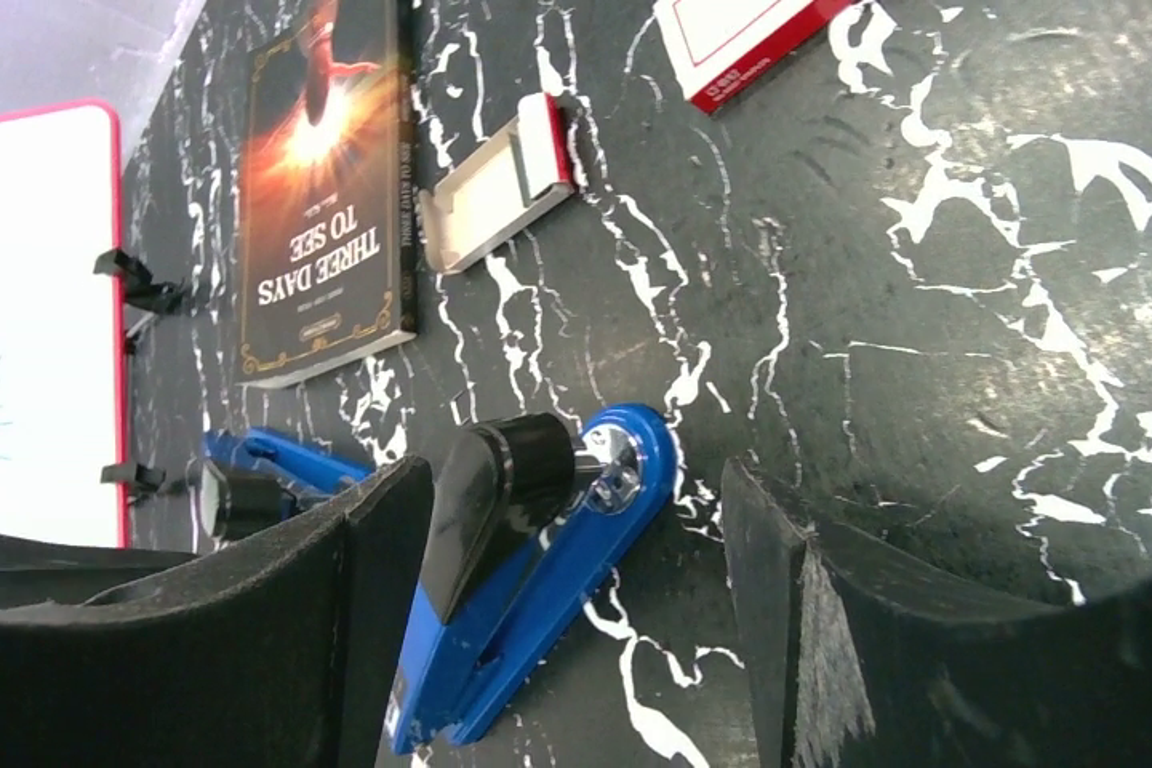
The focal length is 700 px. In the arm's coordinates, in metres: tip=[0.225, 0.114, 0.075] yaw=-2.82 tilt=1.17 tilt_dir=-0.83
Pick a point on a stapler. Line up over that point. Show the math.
Stapler: pixel (549, 495)
Spot straight below the gripper: (738, 473)
Offset right in the image ≈ -0.029 m
Offset up in the image ≈ -0.005 m
Image right, in the arm's axes = (cos(yaw), sin(yaw)) = (cos(-2.82), sin(-2.82)) = (-0.949, -0.316)
Image up, in the arm's axes = (-sin(yaw), cos(yaw)) = (0.316, -0.949)
Move = offset right × image right + offset up × image up = -0.029 × (-0.949, -0.316) + (-0.005) × (0.316, -0.949) = (0.026, 0.014) m
Goal = tip + move = (0.225, 0.114) + (0.026, 0.014) = (0.251, 0.128) m
Distance to move = √(0.026² + 0.014²) = 0.030 m
Lined up already (within 0.02 m)? 0.030 ≥ 0.02, so no
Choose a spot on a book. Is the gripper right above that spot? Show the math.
Book: pixel (327, 199)
Spot straight below the gripper: (738, 473)
Offset right in the image ≈ -0.234 m
Offset up in the image ≈ 0.144 m
Image right, in the arm's axes = (cos(yaw), sin(yaw)) = (cos(-2.82), sin(-2.82)) = (-0.949, -0.316)
Image up, in the arm's axes = (-sin(yaw), cos(yaw)) = (0.316, -0.949)
Move = offset right × image right + offset up × image up = -0.234 × (-0.949, -0.316) + 0.144 × (0.316, -0.949) = (0.268, -0.063) m
Goal = tip + move = (0.225, 0.114) + (0.268, -0.063) = (0.493, 0.051) m
Distance to move = √(0.268² + (-0.063)²) = 0.275 m
Lined up (within 0.02 m)? 0.275 ≥ 0.02, so no
